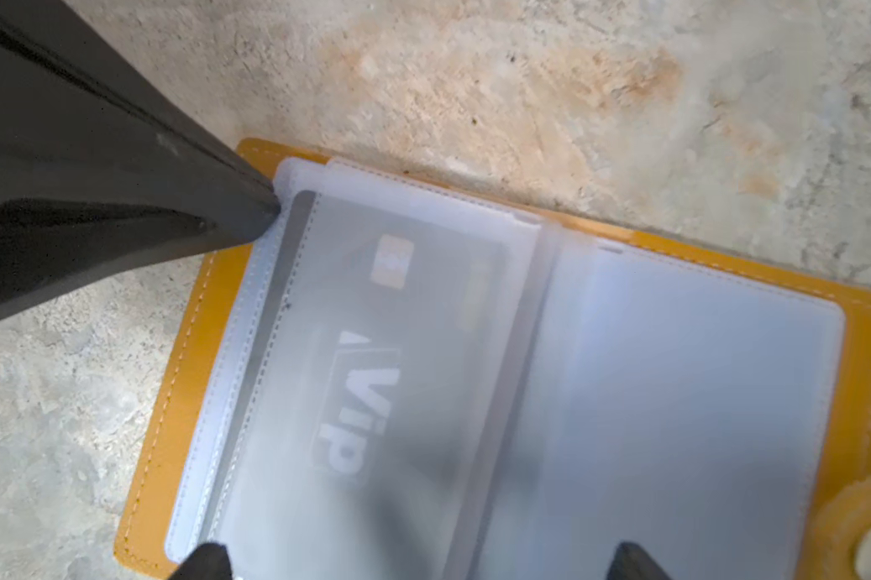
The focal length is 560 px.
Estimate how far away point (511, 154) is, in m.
0.142
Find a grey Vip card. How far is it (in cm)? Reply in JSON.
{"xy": [360, 409], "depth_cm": 13.1}
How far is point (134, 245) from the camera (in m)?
0.122
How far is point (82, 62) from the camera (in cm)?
9.5
